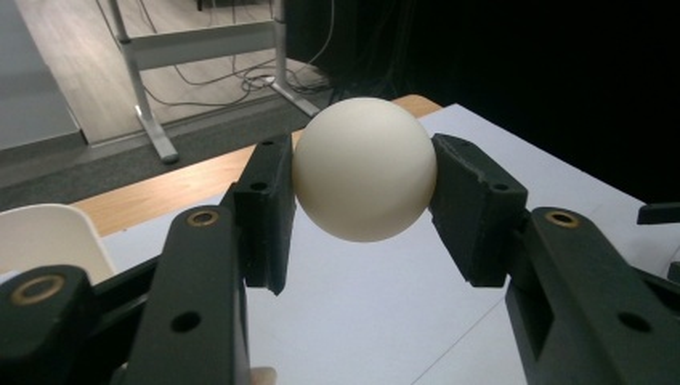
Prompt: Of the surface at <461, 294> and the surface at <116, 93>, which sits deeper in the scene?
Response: surface at <116, 93>

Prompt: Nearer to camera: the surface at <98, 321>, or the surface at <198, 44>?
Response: surface at <98, 321>

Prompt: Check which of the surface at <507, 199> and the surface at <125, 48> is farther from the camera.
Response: surface at <125, 48>

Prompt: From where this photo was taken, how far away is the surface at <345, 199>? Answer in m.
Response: 0.096

